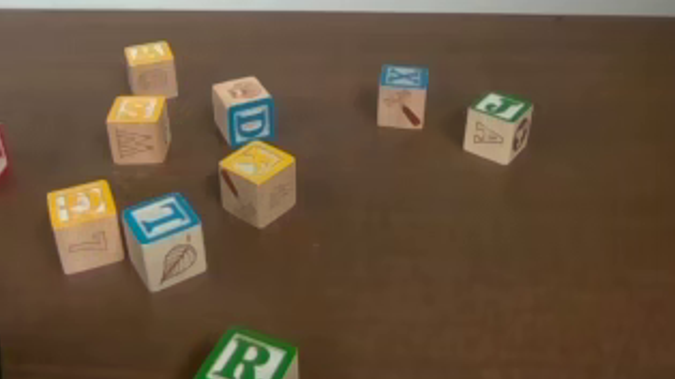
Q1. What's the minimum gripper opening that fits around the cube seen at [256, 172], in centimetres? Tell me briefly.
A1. The cube seen at [256, 172] is approximately 3.9 centimetres in width.

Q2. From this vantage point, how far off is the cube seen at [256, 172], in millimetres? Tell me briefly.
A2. The camera is separated from the cube seen at [256, 172] by 364 millimetres.

